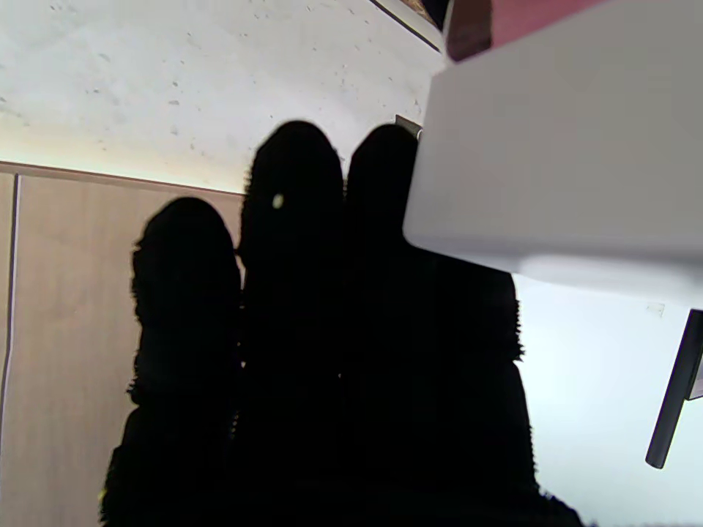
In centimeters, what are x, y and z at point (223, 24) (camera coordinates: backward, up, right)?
(-43.6, 25.7, -13.6)

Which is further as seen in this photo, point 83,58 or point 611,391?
point 611,391

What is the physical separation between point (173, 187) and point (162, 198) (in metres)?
0.016

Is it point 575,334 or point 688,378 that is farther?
point 575,334

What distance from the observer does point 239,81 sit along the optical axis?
45.0 cm

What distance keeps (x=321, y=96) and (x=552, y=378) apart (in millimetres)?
1014

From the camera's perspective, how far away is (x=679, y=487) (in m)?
1.003

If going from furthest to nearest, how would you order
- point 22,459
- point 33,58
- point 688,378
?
point 688,378
point 22,459
point 33,58

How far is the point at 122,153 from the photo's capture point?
384 millimetres

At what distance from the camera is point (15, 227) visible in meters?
0.344

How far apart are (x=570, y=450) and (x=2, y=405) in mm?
1316

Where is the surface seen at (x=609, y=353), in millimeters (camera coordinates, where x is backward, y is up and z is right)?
(-1091, -257, 737)

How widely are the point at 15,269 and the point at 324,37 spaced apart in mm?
422

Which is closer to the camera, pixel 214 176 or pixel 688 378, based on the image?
pixel 214 176

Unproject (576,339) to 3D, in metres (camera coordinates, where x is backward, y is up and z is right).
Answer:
(-1.098, -0.215, 0.643)

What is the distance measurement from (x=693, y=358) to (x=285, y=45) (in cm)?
71.9

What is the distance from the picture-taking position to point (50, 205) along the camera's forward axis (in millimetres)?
358

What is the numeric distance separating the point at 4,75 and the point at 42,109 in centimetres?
3.1

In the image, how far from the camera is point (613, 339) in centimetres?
108.7

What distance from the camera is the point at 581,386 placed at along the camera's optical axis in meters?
1.114

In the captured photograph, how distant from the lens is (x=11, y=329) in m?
0.359

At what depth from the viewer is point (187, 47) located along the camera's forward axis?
16.22 inches

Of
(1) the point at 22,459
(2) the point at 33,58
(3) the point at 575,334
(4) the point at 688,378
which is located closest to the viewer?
(2) the point at 33,58
